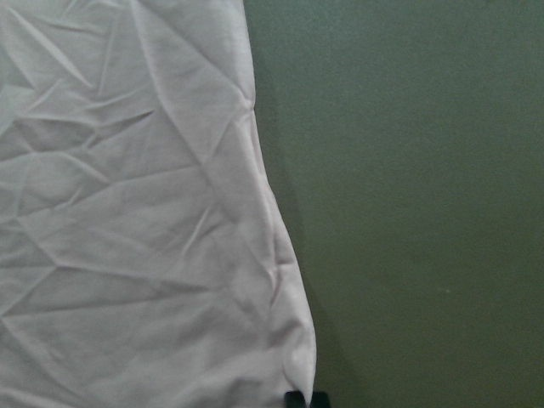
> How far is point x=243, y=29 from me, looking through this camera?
17.5 cm
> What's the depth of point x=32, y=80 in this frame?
17.7 cm
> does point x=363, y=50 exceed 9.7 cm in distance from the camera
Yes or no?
Yes
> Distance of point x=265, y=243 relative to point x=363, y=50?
9.5 cm
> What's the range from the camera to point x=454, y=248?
16.3 cm
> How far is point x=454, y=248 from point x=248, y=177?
9.1 cm
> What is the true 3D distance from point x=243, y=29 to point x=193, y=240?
9.6 cm
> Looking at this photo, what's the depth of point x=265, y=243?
16.4 cm
